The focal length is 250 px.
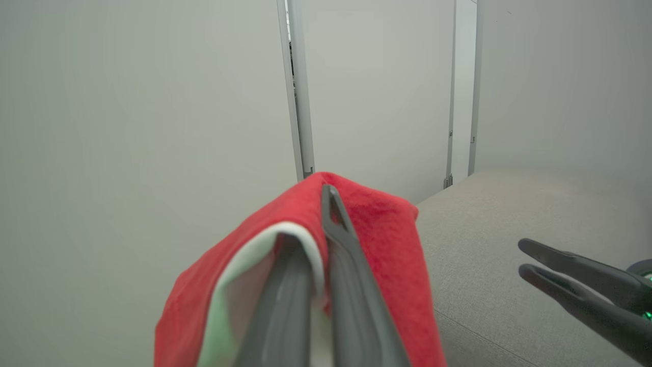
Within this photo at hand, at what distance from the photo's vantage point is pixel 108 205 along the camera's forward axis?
483mm

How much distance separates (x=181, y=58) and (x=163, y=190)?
0.29m

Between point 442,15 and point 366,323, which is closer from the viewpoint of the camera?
point 366,323

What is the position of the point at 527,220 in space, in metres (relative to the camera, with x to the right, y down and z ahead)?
(0.528, 0.119, 0.641)

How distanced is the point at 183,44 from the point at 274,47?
0.23 meters

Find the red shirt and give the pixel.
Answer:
[376, 229]

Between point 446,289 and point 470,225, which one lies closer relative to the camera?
point 446,289

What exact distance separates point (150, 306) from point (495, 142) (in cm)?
144.5

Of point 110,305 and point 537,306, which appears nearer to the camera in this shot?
point 537,306

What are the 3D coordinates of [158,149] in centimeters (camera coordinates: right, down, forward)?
(-36.1, -5.5, 52.6)

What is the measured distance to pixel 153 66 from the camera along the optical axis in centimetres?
49.5

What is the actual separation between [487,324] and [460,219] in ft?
1.10

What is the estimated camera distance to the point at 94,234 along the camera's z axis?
474 millimetres

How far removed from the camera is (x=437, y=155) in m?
1.40

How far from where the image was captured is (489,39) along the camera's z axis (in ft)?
3.56

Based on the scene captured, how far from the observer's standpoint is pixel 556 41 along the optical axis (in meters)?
0.92

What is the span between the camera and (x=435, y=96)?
126.4 cm

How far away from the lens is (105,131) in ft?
1.52
